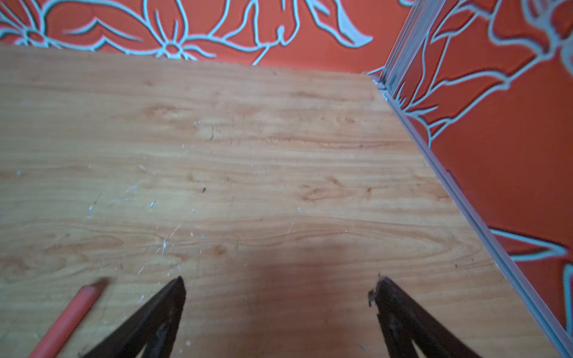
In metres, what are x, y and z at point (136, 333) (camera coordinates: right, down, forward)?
(-0.046, 0.049, 0.064)

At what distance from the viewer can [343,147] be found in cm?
27.4

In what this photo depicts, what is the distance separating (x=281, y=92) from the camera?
0.34 m

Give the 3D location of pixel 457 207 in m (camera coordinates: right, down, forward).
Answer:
(0.211, 0.038, 0.237)

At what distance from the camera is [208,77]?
344 millimetres

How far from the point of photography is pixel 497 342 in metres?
0.15

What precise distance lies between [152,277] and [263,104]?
0.25m

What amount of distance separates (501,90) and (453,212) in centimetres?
17.6

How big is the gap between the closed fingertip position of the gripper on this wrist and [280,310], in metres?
0.07

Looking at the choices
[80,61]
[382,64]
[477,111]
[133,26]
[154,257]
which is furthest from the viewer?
[382,64]

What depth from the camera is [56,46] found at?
1.223 feet

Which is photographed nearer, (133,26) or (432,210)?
(432,210)

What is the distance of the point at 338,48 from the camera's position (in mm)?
413

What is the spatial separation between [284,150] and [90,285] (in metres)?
0.21

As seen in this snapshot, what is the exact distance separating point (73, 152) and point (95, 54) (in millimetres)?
238

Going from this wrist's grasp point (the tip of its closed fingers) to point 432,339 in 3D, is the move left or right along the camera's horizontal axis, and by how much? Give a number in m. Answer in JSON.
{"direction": "right", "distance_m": 0.048}

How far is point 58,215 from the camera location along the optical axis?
17.5 cm

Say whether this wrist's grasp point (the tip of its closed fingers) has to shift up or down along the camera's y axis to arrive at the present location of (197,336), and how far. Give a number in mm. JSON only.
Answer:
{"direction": "down", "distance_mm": 54}

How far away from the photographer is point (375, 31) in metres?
0.40

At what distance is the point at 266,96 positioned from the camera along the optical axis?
1.076ft

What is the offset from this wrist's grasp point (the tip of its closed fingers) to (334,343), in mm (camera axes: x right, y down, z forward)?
(40, 63, 48)

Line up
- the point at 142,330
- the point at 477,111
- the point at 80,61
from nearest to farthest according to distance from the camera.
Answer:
the point at 142,330 → the point at 477,111 → the point at 80,61

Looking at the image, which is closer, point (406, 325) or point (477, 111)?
point (406, 325)

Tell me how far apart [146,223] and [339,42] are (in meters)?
0.44

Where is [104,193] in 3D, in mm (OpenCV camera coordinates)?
(-169, 19, 193)

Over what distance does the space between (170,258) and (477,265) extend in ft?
0.92

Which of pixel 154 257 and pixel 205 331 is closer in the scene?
pixel 205 331
